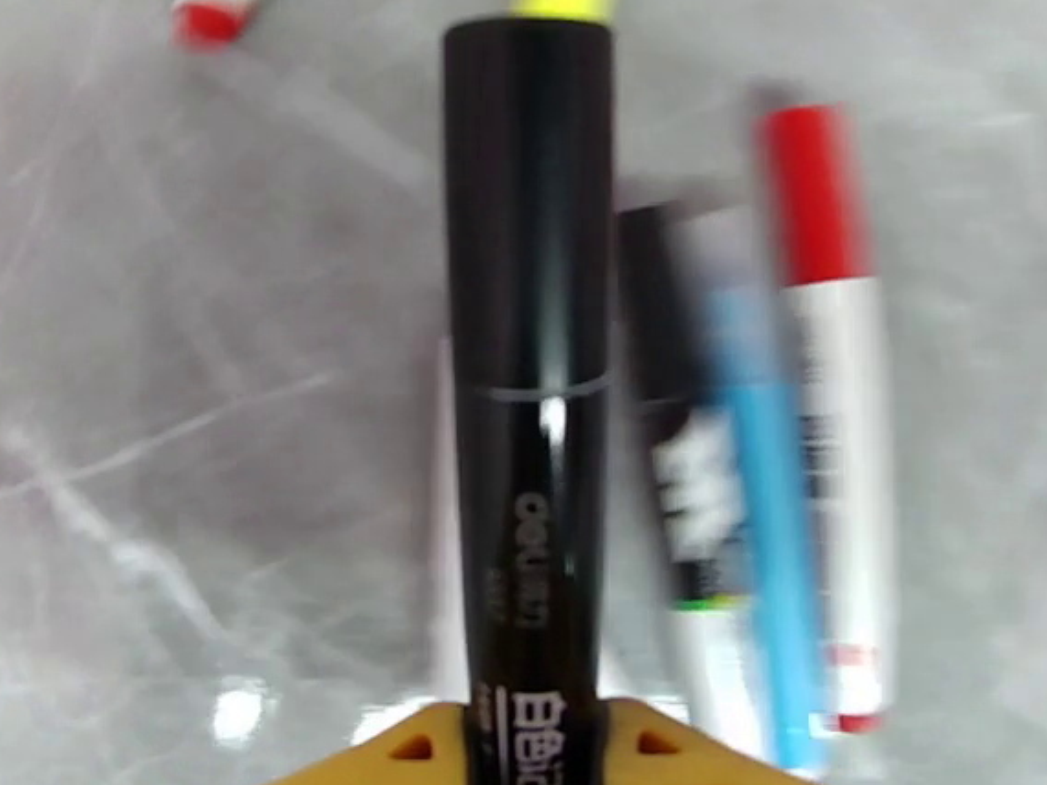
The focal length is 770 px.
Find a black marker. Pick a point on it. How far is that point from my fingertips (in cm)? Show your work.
Where the fingertips would meet: pixel (563, 734), depth ~ 9.0 cm
Black marker: pixel (525, 94), depth ~ 5.7 cm
Ahead = object depth - fingertip depth = 5.7 - 9.0 = -3.3 cm
Right of the fingertips ~ -0.4 cm
Down from the fingertips ~ -6.8 cm
Straight-line distance = sqrt(ahead**2 + right**2 + down**2) = sqrt((-3.3)**2 + (-0.4)**2 + (-6.8)**2) = 7.6 cm
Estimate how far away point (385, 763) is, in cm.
7.4
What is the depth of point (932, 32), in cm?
17.2
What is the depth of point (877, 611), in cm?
15.5
